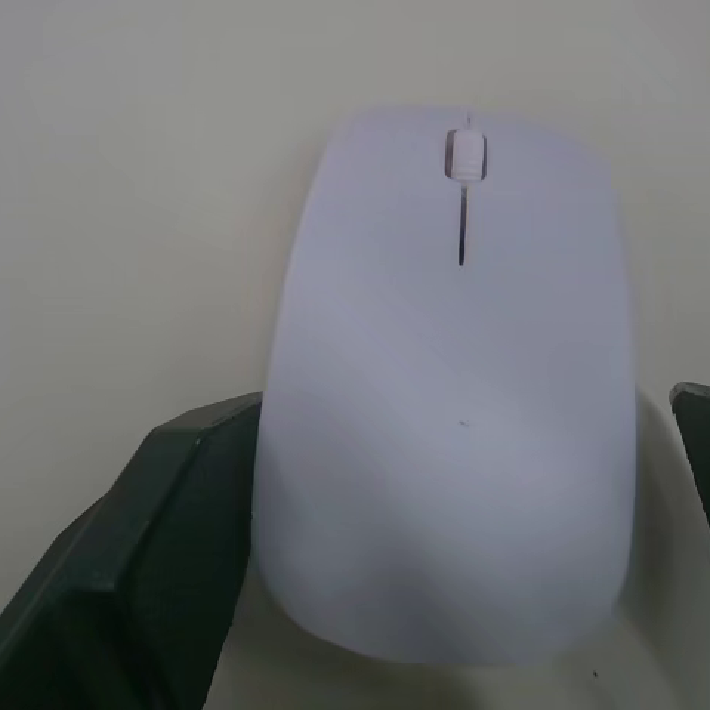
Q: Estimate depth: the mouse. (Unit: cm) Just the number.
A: 8.1
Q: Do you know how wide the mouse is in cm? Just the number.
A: 5.6
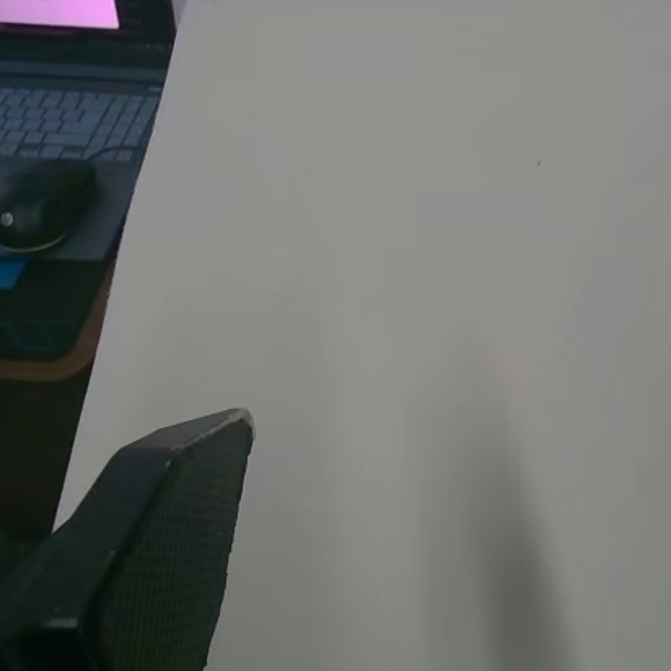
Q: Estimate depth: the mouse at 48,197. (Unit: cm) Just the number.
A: 44.8
